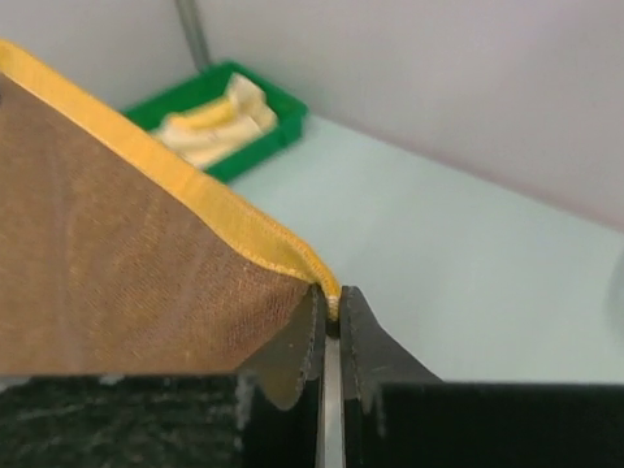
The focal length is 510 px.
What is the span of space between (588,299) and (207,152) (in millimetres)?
586

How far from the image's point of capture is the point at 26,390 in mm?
41

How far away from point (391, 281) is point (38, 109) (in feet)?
1.627

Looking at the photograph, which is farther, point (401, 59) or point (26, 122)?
point (401, 59)

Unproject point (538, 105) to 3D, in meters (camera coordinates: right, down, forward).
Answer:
(0.293, -0.167, 0.643)

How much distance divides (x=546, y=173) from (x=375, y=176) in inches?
9.99

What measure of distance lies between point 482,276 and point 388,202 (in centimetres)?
18.5

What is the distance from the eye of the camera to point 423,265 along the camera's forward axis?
27.00 inches

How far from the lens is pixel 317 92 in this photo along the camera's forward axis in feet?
2.919

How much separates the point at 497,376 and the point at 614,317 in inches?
6.70

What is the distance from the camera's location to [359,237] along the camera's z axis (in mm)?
731

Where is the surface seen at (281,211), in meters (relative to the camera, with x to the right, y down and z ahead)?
(-0.045, -0.038, 0.780)

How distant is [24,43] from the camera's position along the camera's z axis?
741 mm

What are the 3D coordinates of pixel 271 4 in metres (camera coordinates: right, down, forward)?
(-0.064, -0.368, 0.814)

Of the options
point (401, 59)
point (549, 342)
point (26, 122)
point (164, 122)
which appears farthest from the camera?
point (164, 122)

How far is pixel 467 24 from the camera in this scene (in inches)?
24.74

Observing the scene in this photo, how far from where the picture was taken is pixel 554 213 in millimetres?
718

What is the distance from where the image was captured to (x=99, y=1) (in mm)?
797

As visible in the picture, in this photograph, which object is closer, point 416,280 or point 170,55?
point 416,280

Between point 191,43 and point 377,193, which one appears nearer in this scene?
point 377,193

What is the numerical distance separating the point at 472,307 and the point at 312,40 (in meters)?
0.484

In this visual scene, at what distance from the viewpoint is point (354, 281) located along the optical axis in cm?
68.0

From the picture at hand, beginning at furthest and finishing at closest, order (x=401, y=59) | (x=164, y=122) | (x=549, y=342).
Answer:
(x=164, y=122)
(x=401, y=59)
(x=549, y=342)
